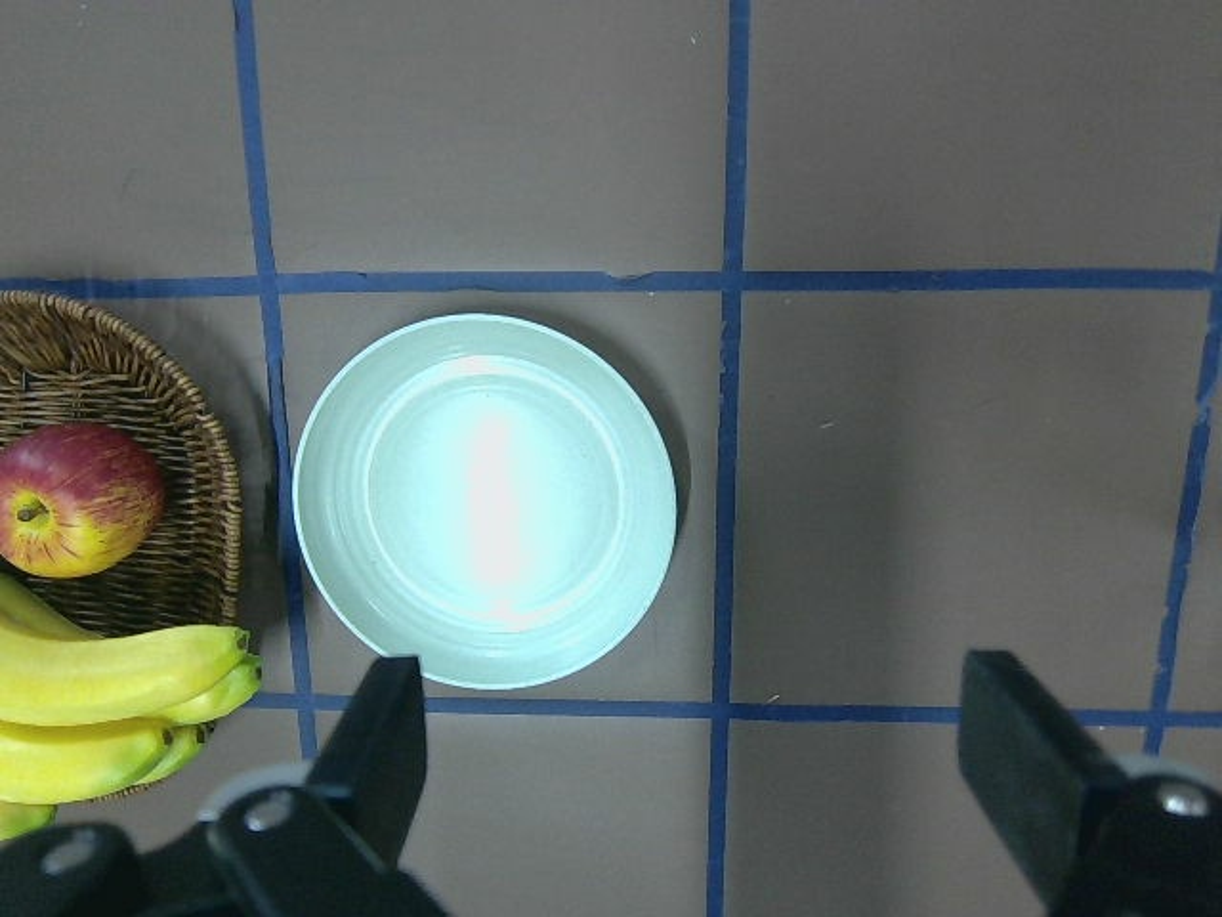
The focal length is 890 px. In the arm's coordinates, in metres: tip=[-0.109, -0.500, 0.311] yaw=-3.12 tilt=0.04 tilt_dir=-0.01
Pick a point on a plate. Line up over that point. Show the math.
Plate: at (485, 478)
Spot straight below the gripper: (682, 407)
Gap right in the image ≈ -0.104 m
Gap up in the image ≈ -0.036 m
Image right, in the arm's axes = (cos(yaw), sin(yaw)) = (cos(-3.12), sin(-3.12)) = (-1.000, -0.022)
Image up, in the arm's axes = (-sin(yaw), cos(yaw)) = (0.022, -1.000)
Move = gap right × image right + gap up × image up = -0.104 × (-1.000, -0.022) + (-0.036) × (0.022, -1.000) = (0.103, 0.038) m
New position = tip + move = (-0.109, -0.500) + (0.103, 0.038) = (-0.006, -0.462) m
Length of the move = √(0.103² + 0.038²) = 0.110 m
Lined up already (within 0.02 m)? 0.110 ≥ 0.02, so no
